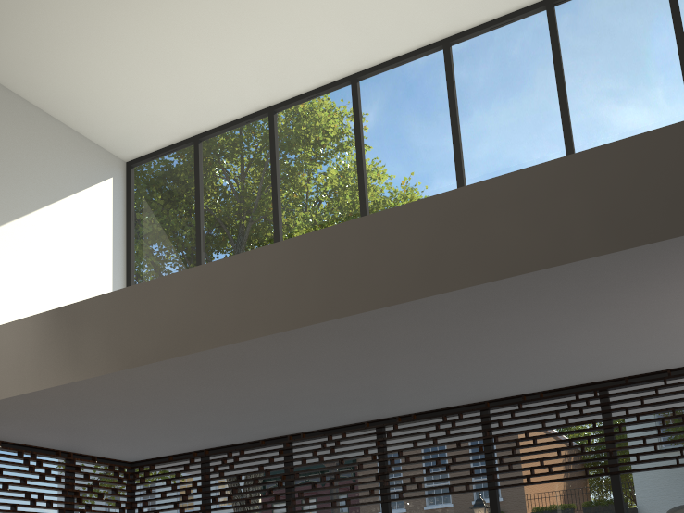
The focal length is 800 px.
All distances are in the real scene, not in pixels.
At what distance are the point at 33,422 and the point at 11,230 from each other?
202cm

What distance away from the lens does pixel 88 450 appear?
21.6ft

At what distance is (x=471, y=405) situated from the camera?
5.85 meters

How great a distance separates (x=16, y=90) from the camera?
292 inches

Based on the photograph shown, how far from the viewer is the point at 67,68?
719cm

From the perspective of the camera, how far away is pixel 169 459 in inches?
276

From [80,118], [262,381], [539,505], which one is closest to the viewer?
[262,381]

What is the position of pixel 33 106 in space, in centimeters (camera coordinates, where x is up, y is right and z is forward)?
(130, -276, 760)

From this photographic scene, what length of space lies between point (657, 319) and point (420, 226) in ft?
4.73

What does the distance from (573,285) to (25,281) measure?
4899 millimetres

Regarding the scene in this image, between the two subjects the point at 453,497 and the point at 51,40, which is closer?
the point at 453,497

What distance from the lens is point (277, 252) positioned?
429 centimetres

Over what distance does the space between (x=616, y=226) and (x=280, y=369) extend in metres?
2.14

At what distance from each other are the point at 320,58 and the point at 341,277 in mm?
3682

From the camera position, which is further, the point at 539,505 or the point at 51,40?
the point at 51,40

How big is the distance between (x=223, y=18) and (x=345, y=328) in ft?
11.7

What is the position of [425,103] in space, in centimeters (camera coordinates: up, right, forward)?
(125, 70, 704)

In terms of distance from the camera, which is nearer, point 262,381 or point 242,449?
point 262,381

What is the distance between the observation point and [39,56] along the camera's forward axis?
277 inches

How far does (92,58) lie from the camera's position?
710 cm

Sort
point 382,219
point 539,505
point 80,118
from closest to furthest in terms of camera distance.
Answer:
1. point 382,219
2. point 539,505
3. point 80,118

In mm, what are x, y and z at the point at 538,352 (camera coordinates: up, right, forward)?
(-566, 1168, 4716)

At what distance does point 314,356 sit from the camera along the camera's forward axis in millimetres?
4531
